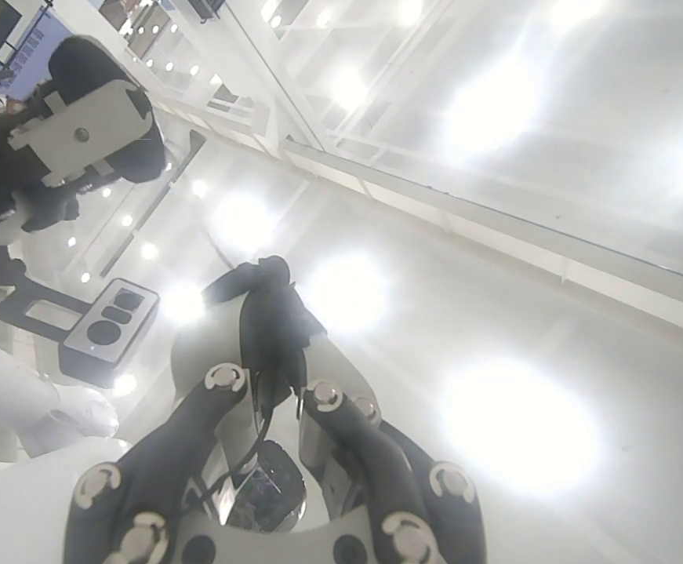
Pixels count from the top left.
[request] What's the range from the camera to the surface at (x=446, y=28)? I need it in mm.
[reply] The z-distance from the camera to the surface at (x=446, y=28) is 4312 mm.
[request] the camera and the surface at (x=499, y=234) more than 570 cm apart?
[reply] nope
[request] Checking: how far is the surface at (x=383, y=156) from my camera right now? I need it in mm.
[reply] The surface at (x=383, y=156) sits 4518 mm from the camera.
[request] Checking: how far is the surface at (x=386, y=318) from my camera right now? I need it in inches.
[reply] From where the picture was taken, the surface at (x=386, y=318) is about 155.7 in away.
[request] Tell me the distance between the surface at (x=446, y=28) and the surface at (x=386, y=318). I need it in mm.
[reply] The direct distance between the surface at (x=446, y=28) and the surface at (x=386, y=318) works out to 3259 mm.
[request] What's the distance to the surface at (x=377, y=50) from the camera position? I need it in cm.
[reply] The estimated depth of the surface at (x=377, y=50) from the camera is 494.0 cm.
